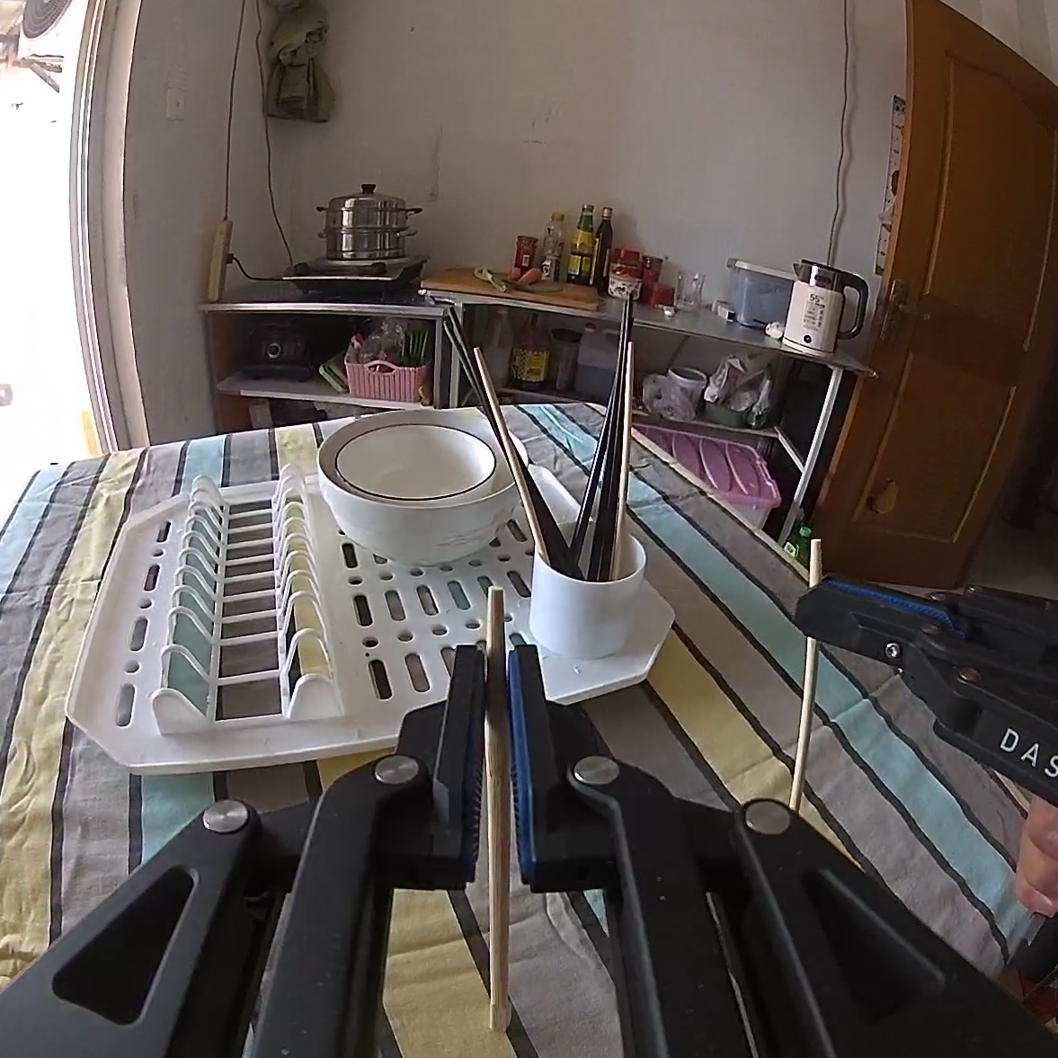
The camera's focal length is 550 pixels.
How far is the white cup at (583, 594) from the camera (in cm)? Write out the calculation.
Physical size ≈ 6.3 cm
Edge pixels: (532, 592), (636, 598)
Size in the image = √((636 − 532)² + (598 − 592)²) = 104 px
Depth = focal length × physical size ÷ size in the image = 550 × 6.3 ÷ 104 = 33.3 cm
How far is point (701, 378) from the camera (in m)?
1.64
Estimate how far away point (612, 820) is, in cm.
7.0
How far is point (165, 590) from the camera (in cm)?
34.9
